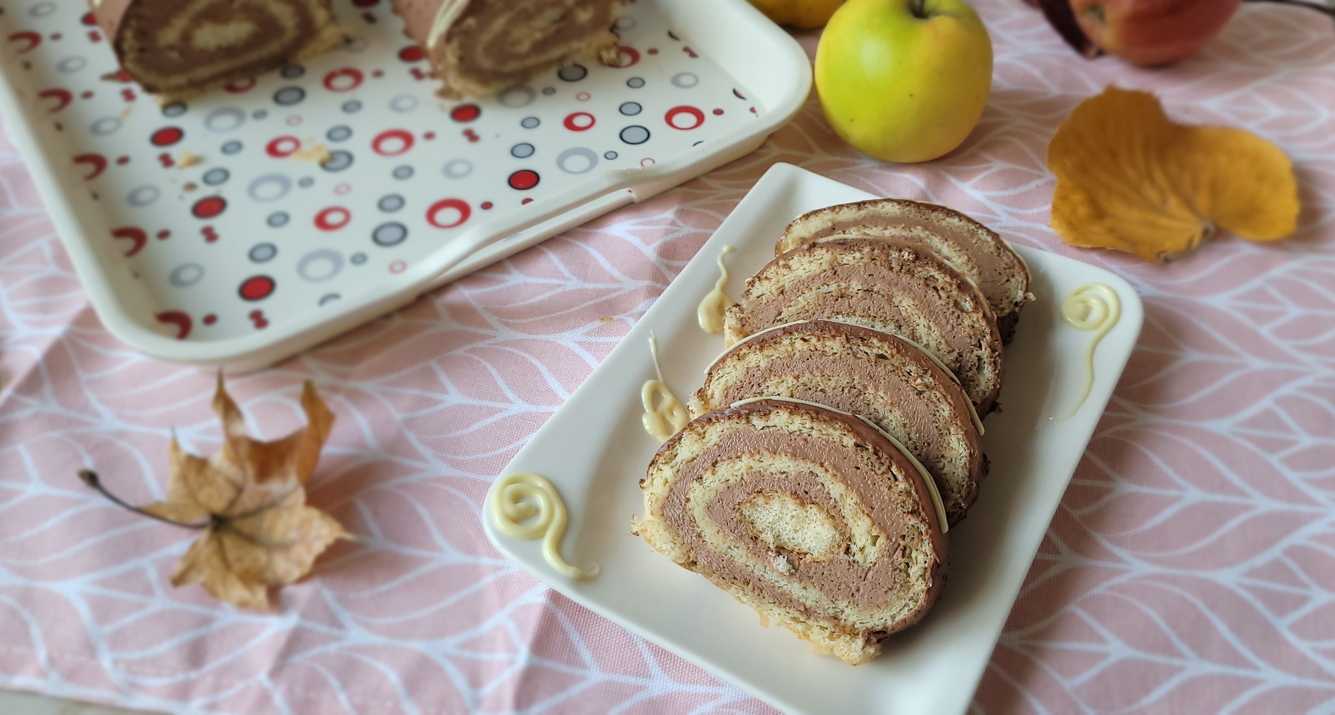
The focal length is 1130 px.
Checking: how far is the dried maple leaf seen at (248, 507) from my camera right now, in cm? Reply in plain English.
The estimated depth of the dried maple leaf seen at (248, 507) from the camera is 38.8 centimeters.
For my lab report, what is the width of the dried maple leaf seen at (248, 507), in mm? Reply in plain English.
In reality, the dried maple leaf seen at (248, 507) is 80 millimeters wide.
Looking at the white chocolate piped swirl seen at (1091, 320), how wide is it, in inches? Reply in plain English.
The physical width of the white chocolate piped swirl seen at (1091, 320) comes out to 0.8 inches.
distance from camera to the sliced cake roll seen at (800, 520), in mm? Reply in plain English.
Looking through the camera, the sliced cake roll seen at (800, 520) is about 348 millimeters away.
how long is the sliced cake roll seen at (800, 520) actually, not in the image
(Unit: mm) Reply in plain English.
The estimate for the length of the sliced cake roll seen at (800, 520) is 96 millimeters.
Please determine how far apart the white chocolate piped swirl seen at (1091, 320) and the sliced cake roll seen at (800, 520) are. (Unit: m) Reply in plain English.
The real-world distance between the white chocolate piped swirl seen at (1091, 320) and the sliced cake roll seen at (800, 520) is approximately 0.151 meters.
